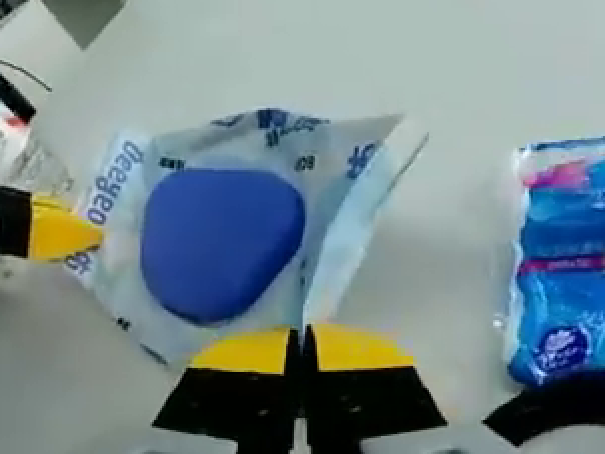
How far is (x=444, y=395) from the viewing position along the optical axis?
14.4cm

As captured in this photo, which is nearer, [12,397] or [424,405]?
[424,405]

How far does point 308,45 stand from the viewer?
0.943 ft

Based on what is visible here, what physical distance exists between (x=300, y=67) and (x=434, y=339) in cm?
20.3

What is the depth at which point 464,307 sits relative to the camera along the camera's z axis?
15.7 cm

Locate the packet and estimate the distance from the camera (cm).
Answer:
[220, 239], 17.7 cm

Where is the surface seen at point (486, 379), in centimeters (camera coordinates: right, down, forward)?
(6.7, 5.9, 14.0)

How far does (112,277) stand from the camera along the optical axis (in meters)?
0.219

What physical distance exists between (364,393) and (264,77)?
0.250m

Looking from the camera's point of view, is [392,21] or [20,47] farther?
[20,47]

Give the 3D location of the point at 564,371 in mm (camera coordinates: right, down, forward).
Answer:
(87, 54, 117)

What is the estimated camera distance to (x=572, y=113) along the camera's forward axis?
0.563ft

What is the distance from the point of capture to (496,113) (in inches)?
7.56

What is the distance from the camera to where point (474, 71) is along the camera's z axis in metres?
0.210

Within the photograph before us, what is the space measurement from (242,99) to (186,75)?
89 millimetres

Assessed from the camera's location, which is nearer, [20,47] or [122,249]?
[122,249]

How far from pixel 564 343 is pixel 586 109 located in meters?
0.117

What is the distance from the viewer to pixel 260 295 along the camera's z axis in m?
0.162
